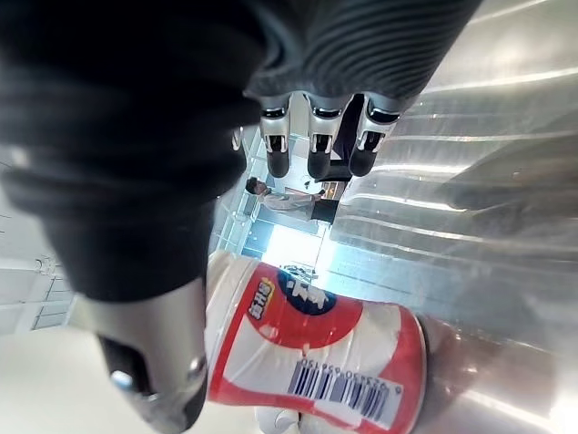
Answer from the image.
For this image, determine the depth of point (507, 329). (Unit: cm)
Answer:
12.2 cm
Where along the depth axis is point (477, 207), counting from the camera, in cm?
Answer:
15.7 cm
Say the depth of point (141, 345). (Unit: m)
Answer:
0.063 m
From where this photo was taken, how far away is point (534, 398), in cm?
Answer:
10.2 cm
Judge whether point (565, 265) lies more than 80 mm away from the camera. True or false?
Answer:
true
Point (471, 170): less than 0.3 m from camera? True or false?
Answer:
true
